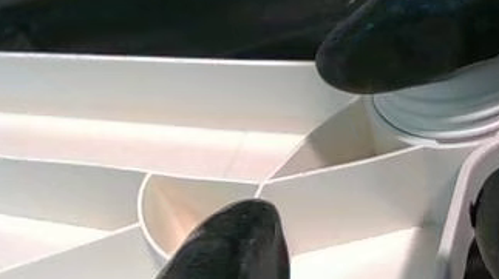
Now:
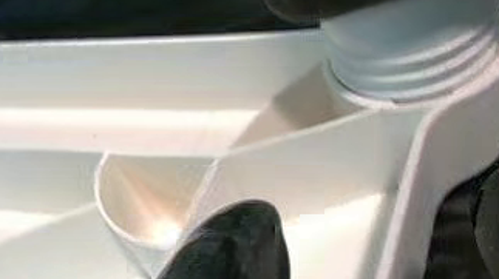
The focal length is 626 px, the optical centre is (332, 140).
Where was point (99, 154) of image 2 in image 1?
[141, 174]
